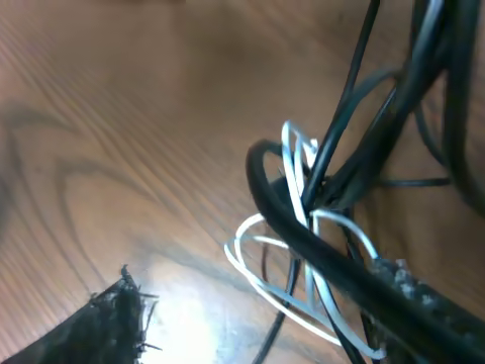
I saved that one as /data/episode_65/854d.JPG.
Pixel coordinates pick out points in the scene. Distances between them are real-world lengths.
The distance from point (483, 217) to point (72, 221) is 12.5 inches.
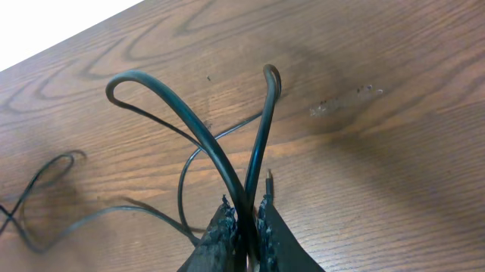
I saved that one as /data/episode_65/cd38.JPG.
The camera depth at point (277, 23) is 13.4 inches.
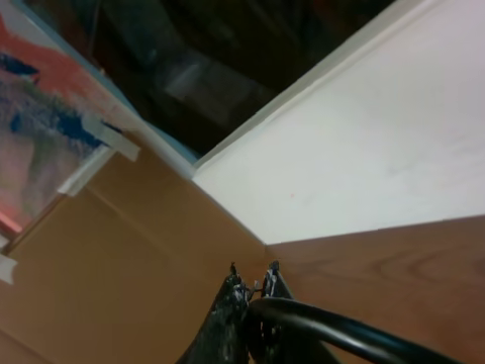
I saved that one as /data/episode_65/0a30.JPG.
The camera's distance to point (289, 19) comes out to 58.8 inches.
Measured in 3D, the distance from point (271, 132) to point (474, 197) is 15.4 inches.
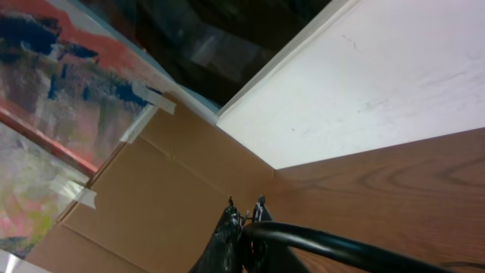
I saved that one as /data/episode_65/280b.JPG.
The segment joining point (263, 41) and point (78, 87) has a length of 27.6 inches.
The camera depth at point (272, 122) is 33.5 inches.
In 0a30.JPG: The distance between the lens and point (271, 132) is 28.0 inches.
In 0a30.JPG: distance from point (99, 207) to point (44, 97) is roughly 13.9 inches
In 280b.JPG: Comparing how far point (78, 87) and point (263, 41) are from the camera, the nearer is point (263, 41).
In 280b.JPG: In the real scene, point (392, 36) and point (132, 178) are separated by 35.0 inches, point to point.
